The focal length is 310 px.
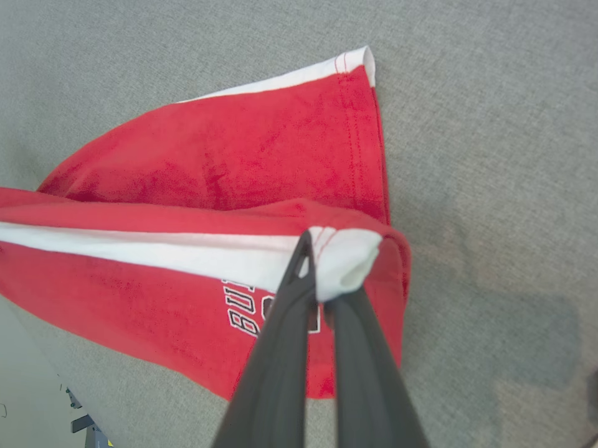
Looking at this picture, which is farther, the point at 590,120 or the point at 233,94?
the point at 233,94

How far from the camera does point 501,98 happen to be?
0.512ft

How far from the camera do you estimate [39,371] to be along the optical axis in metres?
0.295

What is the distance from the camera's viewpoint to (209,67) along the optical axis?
21.8 cm

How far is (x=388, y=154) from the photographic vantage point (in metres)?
0.172

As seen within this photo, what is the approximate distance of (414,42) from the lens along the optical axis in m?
0.174

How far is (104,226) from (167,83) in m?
0.117

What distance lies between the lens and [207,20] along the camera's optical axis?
0.224 meters

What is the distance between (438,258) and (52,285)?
0.295 metres

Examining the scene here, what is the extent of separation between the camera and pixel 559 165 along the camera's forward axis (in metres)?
0.144

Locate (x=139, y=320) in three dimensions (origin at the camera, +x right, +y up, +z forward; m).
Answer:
(-0.113, -0.069, 0.228)

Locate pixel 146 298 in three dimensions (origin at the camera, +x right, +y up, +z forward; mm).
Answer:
(-108, -53, 226)

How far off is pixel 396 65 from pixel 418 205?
84mm

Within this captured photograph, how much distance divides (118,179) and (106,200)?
0.065 ft

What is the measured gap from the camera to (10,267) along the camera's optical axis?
28.0 cm

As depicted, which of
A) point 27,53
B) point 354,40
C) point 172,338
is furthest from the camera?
point 27,53

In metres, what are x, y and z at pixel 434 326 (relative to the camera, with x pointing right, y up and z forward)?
(0.072, -0.055, 0.159)

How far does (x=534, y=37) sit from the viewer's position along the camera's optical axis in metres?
0.154

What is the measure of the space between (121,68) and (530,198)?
299 millimetres

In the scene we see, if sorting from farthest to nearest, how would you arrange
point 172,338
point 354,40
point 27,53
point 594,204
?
point 27,53 > point 172,338 > point 354,40 > point 594,204

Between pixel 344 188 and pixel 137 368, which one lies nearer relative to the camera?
pixel 344 188

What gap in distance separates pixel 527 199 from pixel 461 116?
0.057 meters

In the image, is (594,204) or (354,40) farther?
(354,40)
